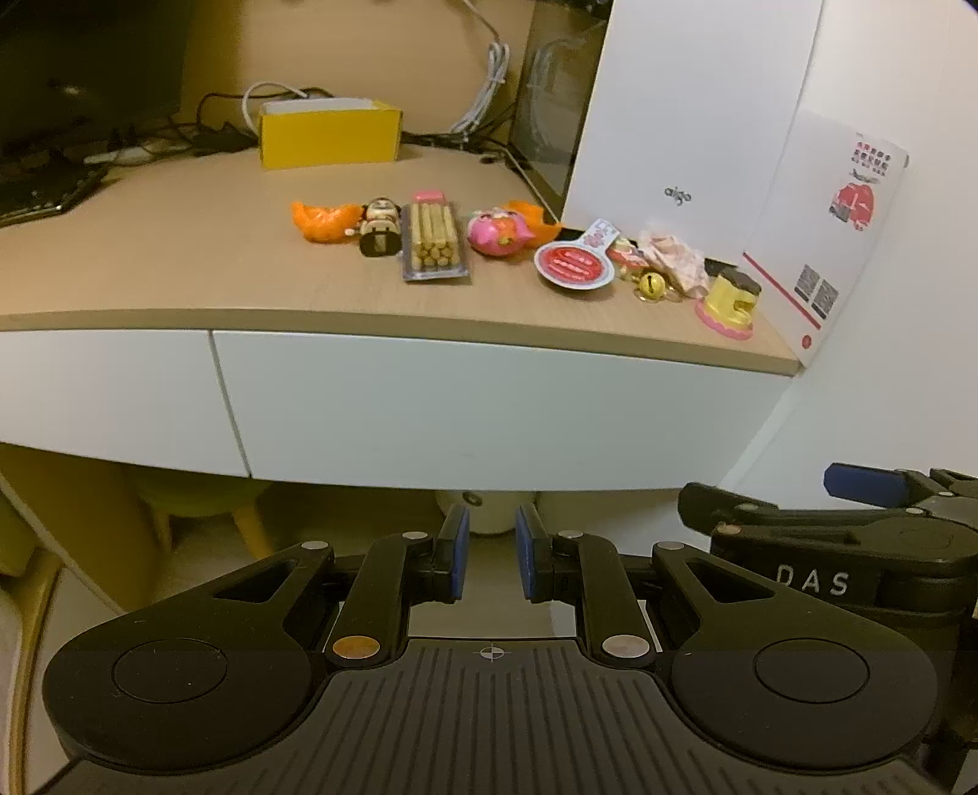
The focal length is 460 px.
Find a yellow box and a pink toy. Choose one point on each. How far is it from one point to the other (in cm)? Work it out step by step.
Yellow box: pixel (327, 131), depth ≈ 45.3 cm
Pink toy: pixel (497, 233), depth ≈ 31.0 cm
Gap in the image plane ≈ 28.8 cm
Depth gap = 45.3 - 31.0 = 14.3 cm
Straight-line distance = √(gap in the image plane² + depth gap²) = √(28.8² + 14.3²) = 32.2 cm
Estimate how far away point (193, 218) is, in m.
0.334
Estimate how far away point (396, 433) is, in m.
0.319
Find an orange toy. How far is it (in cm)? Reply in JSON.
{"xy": [321, 224], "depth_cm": 30.2}
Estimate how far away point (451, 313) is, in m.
0.270
